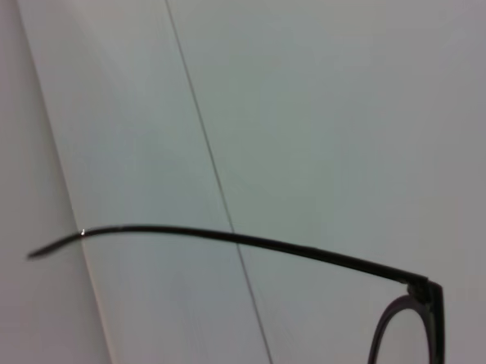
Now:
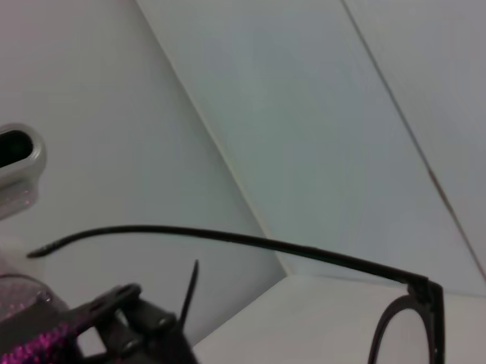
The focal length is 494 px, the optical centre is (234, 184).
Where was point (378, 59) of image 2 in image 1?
[246, 265]
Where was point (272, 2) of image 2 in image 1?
[173, 193]
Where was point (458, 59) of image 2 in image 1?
[302, 285]
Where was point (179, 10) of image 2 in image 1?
[92, 170]
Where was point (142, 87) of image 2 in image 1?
[36, 227]
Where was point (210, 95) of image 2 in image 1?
[100, 248]
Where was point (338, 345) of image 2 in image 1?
out of view
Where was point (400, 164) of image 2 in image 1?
[251, 358]
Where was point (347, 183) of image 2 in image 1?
[205, 363]
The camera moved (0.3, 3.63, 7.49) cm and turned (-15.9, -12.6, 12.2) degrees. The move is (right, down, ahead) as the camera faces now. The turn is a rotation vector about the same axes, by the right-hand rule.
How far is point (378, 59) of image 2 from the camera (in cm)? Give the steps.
Match in image 1: (246, 265)
Lens distortion: small
Without the rotation = (246, 265) rotated by (15.9, 12.6, -12.2) degrees = (359, 111)
Shift in y = 111 - 59 = 52 px
Pixels from centre = 111 - 184 = -73 px
Depth = (focal length * move down - pixels from centre * move ahead) / shift = (494 * 3.63 - (-73) * 7.49) / 52 = (1793.22 - (-546.77)) / 52 = 2339.99 / 52 = 45.0 cm
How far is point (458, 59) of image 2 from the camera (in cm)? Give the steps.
Match in image 1: (302, 285)
Lens distortion: small
Without the rotation = (302, 285) rotated by (15.9, 12.6, -12.2) degrees = (422, 119)
Shift in y = 119 - 59 = 60 px
Pixels from centre = 119 - 184 = -65 px
Depth = (focal length * move down - pixels from centre * move ahead) / shift = (494 * 3.63 - (-65) * 7.49) / 60 = (1793.22 - (-486.85)) / 60 = 2280.07 / 60 = 38.0 cm
